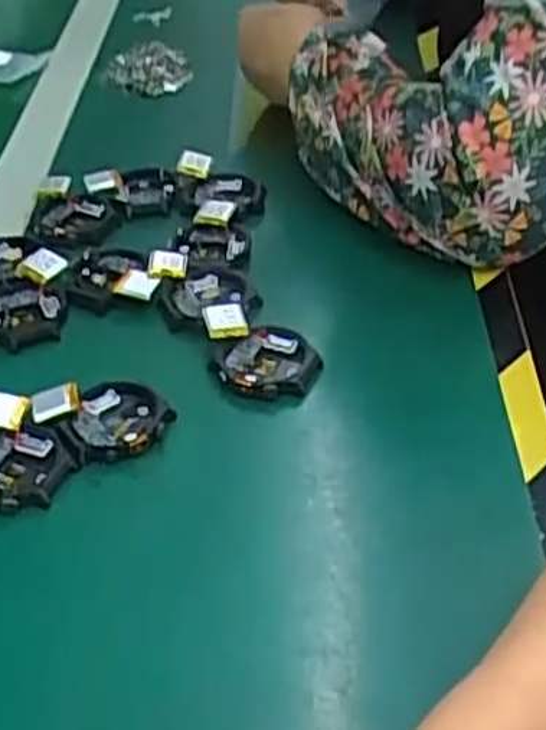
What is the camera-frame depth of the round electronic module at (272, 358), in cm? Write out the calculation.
Opposite edges: (209, 363), (323, 362)
Real size across the view ≈ 5.9 cm
Size in pixels = √((323 − 209)² + (363 − 362)²) = 114 px
Focal length ≈ 980 px
Distance = focal length × real size ÷ size in pixels = 980 × 5.9 ÷ 114 = 50.7 cm
